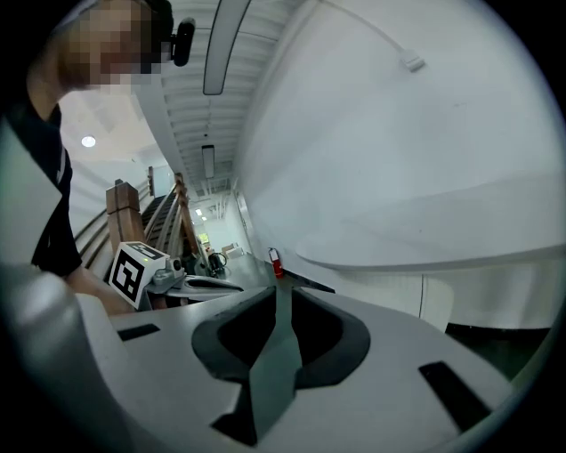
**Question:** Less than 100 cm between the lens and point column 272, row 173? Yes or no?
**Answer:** No

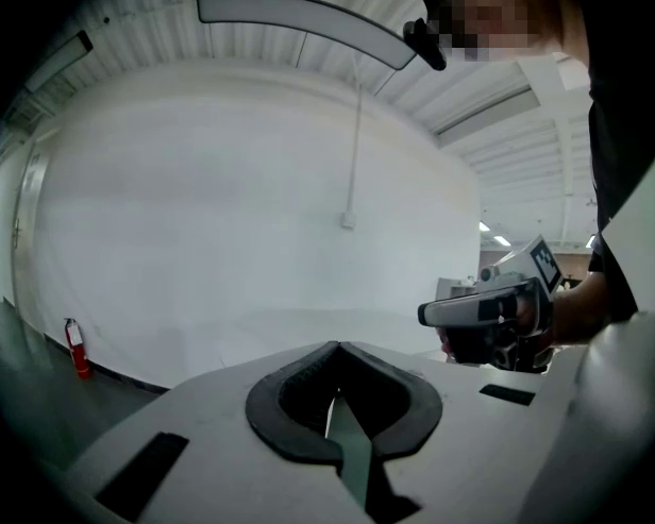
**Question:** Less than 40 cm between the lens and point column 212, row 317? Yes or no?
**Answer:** No

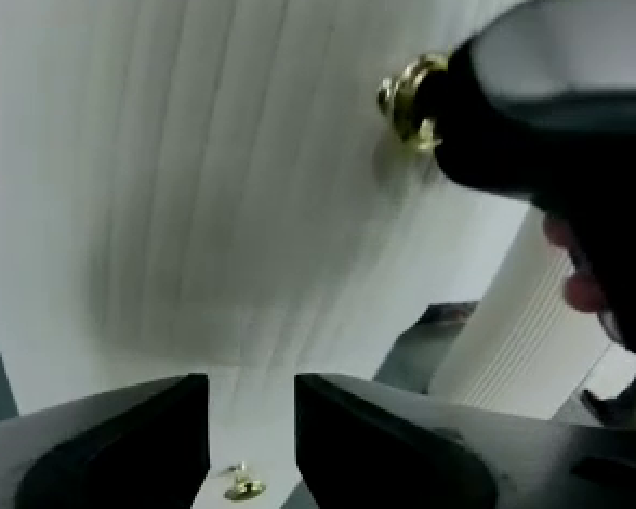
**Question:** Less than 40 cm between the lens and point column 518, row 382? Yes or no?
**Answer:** No

